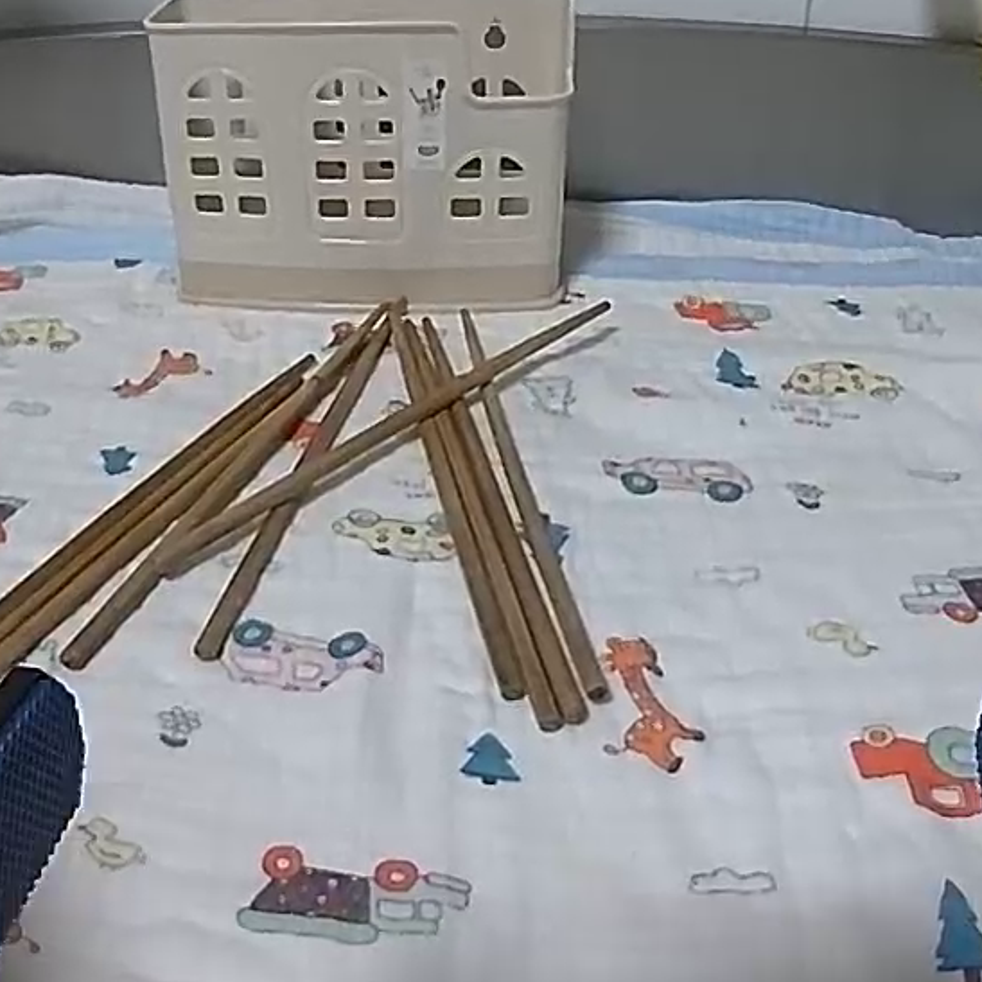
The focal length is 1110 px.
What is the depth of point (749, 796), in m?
0.292
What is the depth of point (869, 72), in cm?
59.4
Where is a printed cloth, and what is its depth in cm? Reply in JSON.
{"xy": [717, 939], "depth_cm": 25.1}
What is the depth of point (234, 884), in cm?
26.2
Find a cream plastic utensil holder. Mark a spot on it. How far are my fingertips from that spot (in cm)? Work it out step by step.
Where the fingertips would meet: pixel (527, 671), depth ≈ 12.9 cm
Cream plastic utensil holder: pixel (358, 146), depth ≈ 48.6 cm
Ahead = object depth - fingertip depth = 48.6 - 12.9 = 35.7 cm
Right of the fingertips ≈ -7.3 cm
Down from the fingertips ≈ -13.5 cm
Straight-line distance = √(ahead² + right² + down²) = √(35.7² + (-7.3)² + (-13.5)²) = 38.9 cm
